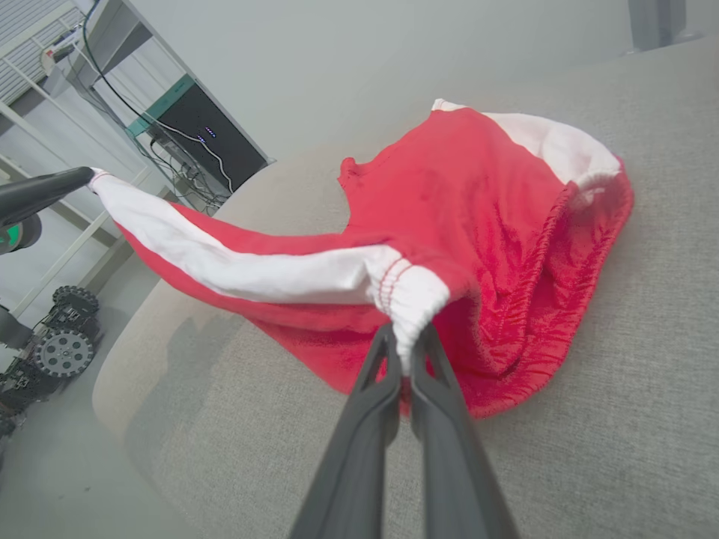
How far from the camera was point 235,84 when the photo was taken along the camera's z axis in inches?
39.51

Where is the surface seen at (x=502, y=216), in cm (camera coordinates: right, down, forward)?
(8.5, -3.2, 21.6)

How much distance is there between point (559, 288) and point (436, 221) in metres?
0.086

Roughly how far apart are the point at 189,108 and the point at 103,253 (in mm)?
1175

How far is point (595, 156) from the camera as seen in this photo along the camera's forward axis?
203 millimetres

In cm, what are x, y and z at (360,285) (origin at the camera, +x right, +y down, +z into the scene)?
(0.0, 0.5, 11.0)

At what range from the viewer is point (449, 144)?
11.81 inches

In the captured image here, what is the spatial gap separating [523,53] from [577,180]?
1.796 ft

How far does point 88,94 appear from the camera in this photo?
1.430 m

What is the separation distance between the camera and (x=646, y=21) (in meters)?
0.488

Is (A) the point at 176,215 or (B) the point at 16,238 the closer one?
(A) the point at 176,215

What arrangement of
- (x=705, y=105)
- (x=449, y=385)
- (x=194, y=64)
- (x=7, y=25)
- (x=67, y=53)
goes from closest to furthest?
(x=449, y=385)
(x=705, y=105)
(x=194, y=64)
(x=67, y=53)
(x=7, y=25)

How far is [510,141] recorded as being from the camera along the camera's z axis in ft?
0.885

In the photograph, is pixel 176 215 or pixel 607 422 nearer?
pixel 607 422

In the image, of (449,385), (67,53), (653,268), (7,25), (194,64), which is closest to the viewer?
(449,385)

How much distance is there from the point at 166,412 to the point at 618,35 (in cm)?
75.3

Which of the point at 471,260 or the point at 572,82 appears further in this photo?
the point at 572,82

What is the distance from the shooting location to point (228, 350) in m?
0.349

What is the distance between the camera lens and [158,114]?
5.250 ft

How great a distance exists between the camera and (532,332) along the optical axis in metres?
0.167

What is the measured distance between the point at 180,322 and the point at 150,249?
0.896 feet

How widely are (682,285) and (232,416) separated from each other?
0.307 m

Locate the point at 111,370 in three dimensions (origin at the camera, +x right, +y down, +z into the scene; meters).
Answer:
(-0.332, 0.136, 0.515)
